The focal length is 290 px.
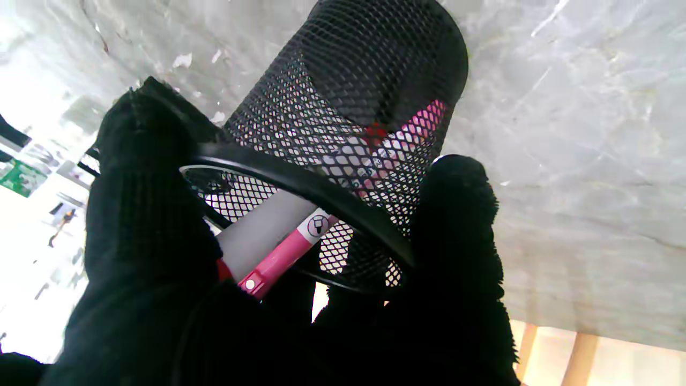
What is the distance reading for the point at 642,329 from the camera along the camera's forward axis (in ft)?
0.852

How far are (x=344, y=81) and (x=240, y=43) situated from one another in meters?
0.111

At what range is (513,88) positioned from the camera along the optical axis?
0.126 metres

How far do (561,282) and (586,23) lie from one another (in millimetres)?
226

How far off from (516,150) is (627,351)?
300 mm

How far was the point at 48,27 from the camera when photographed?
23.4 cm

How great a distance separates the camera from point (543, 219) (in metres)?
0.190

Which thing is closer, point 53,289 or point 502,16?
point 502,16

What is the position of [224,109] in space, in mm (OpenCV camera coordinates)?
(-88, -69, 232)

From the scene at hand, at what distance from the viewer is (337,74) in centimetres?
8.9

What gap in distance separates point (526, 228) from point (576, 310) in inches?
6.04

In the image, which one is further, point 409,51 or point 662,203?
point 662,203

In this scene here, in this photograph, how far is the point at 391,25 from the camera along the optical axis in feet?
0.314

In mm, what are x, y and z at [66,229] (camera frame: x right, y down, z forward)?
(-1755, 213, 1884)

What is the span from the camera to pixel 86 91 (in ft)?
1.022

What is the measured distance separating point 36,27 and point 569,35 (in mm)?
375

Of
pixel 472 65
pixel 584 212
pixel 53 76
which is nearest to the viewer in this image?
pixel 472 65

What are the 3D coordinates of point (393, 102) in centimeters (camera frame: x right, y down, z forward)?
(1.8, -2.9, 8.9)

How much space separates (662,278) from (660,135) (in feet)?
0.453

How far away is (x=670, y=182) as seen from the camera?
132 mm

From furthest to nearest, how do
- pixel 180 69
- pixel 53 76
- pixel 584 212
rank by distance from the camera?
pixel 53 76
pixel 180 69
pixel 584 212

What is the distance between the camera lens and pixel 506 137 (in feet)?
0.487

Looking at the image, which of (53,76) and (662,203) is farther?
(53,76)
